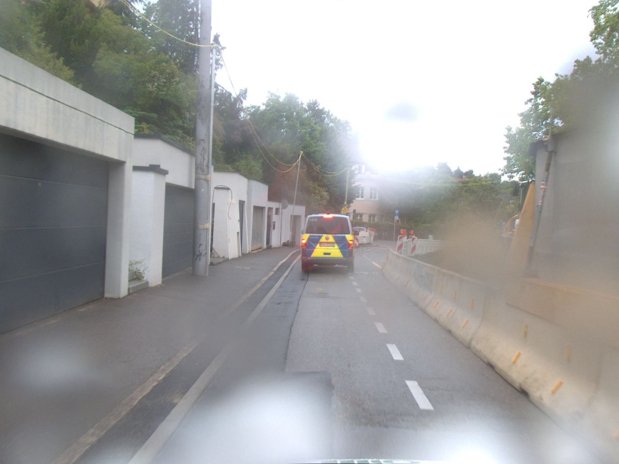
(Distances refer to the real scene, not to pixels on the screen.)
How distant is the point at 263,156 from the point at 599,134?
35358 millimetres

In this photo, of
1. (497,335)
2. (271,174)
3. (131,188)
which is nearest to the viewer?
(497,335)

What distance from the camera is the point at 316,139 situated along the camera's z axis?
54.6 m

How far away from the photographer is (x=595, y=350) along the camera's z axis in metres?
4.94

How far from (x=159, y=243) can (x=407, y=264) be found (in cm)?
657

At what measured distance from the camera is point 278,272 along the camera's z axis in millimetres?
20314

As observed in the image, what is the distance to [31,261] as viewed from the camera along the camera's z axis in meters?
8.38

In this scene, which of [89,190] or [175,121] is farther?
[175,121]

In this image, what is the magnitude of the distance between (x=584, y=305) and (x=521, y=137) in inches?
1520

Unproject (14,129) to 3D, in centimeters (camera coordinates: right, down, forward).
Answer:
(-337, -111, 729)

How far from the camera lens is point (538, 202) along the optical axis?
7.54m

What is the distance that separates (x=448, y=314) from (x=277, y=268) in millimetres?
11917

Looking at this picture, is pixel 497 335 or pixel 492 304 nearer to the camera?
pixel 497 335

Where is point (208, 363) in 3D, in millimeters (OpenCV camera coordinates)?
(-1088, 1347, 6793)

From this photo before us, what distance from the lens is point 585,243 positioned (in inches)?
244

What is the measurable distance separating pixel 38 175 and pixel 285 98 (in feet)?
143

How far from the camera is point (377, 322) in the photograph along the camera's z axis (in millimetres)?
9987

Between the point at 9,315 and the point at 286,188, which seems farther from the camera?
the point at 286,188

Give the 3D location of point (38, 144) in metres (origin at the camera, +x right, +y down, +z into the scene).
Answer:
(-3.60, -1.11, 8.46)

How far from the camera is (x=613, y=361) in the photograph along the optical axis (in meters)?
4.64

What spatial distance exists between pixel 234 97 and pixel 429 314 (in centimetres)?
3041

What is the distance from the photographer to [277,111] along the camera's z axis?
160 feet

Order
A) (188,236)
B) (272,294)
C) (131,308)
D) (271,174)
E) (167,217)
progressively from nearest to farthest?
(131,308), (272,294), (167,217), (188,236), (271,174)
